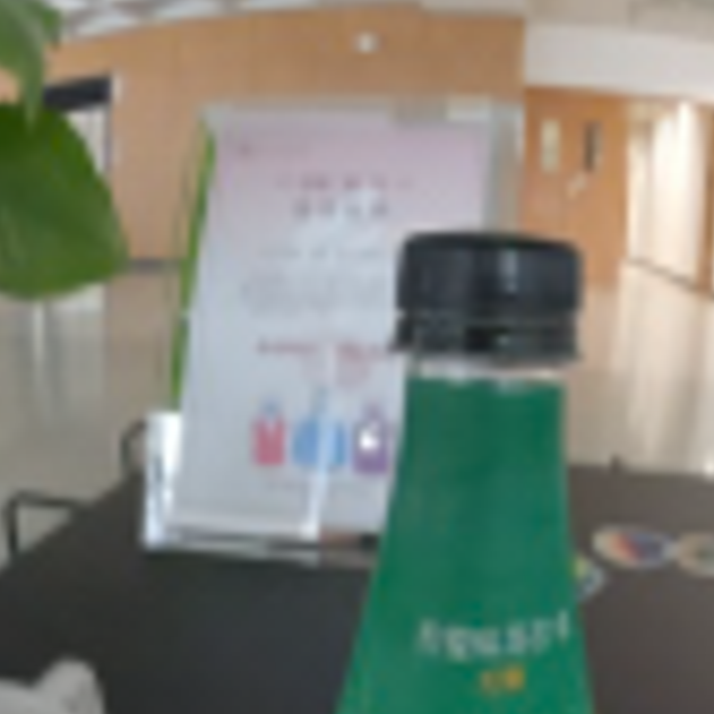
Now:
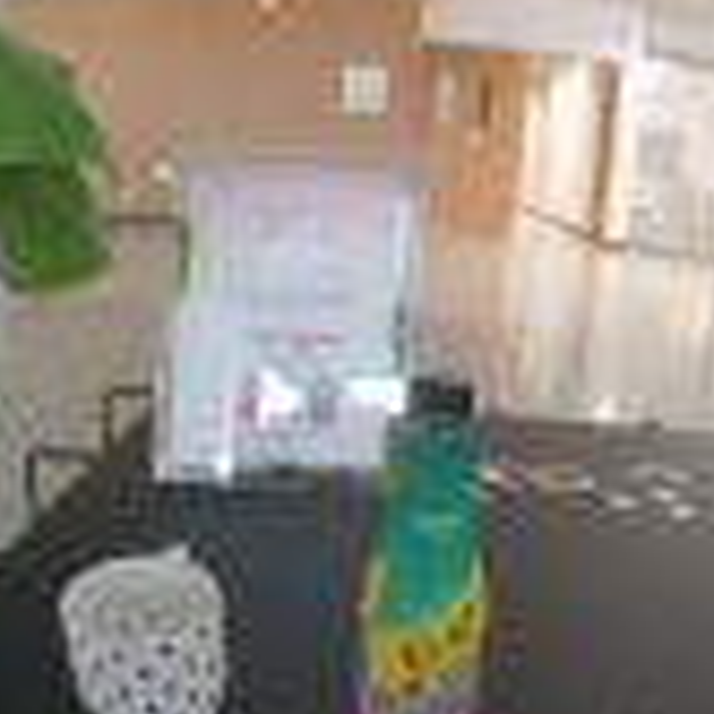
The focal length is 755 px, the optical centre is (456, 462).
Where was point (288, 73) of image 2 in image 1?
hidden
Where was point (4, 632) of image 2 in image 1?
out of view
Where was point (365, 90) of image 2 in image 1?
hidden
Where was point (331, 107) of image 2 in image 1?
hidden
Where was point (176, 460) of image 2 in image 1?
[174, 518]
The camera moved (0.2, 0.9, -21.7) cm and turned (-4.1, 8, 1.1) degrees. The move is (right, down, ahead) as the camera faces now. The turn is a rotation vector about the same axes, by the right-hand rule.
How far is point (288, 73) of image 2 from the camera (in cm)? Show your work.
Match in image 1: hidden, so can't triangulate
Depth ≈ 684.8 cm
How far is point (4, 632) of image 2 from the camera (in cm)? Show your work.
Match in image 1: out of view, so can't triangulate
Depth ≈ 44.0 cm
